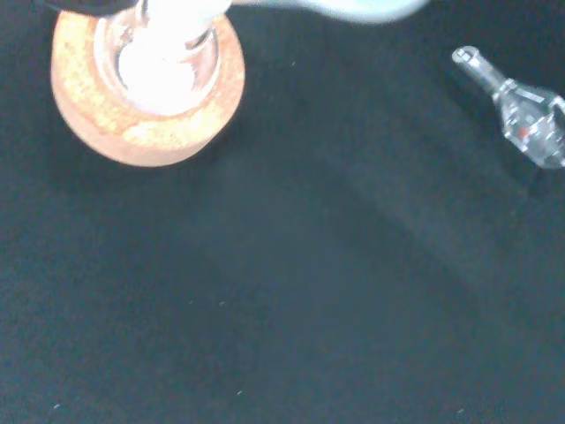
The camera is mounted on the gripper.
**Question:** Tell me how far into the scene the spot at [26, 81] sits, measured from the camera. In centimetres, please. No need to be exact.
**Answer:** Estimated at 23 centimetres.

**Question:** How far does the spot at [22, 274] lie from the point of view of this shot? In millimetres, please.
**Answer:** I'd say 221 millimetres.

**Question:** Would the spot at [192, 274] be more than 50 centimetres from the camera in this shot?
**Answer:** No

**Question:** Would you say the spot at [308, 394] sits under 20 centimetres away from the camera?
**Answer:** No

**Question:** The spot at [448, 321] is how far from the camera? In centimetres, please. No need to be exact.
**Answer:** 31 centimetres from the camera.

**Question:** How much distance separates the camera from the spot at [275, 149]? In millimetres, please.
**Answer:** I'd estimate 278 millimetres.

